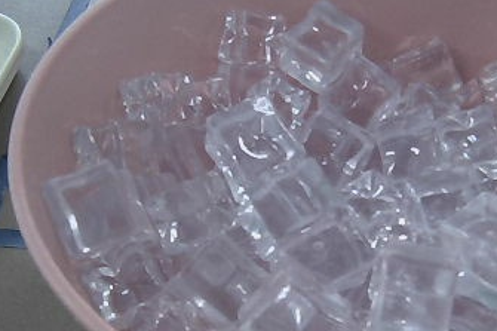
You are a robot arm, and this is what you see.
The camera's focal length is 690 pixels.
> Before I pick it up, is the ice at <313, 51> wider than 2.5 inches? Write 1 for yes and 0 for no.
0
